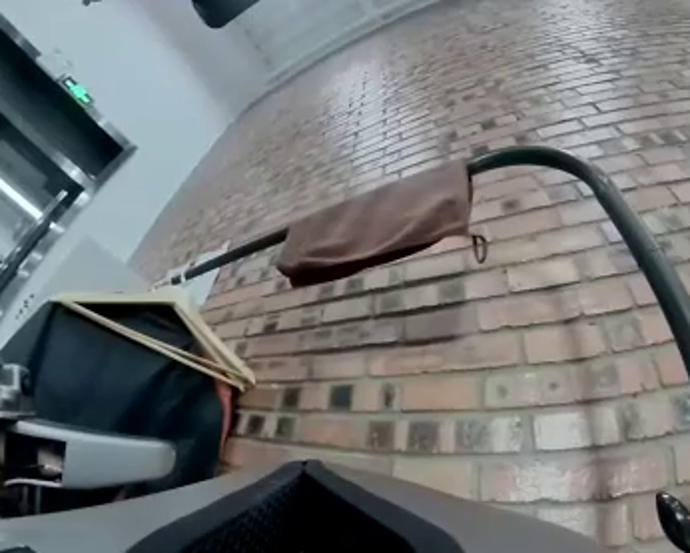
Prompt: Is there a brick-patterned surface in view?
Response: Yes, a large one.

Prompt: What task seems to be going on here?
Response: Possibly handling a brown cloth on a rail

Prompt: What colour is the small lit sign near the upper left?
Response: The lit sign is green.

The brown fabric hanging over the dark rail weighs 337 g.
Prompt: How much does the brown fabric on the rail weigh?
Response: The brown fabric weighs 337 g.

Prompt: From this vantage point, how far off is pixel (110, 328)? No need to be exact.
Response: approx. 19 inches

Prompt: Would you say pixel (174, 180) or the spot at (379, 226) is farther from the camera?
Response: pixel (174, 180)

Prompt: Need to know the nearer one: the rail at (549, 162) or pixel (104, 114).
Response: the rail at (549, 162)

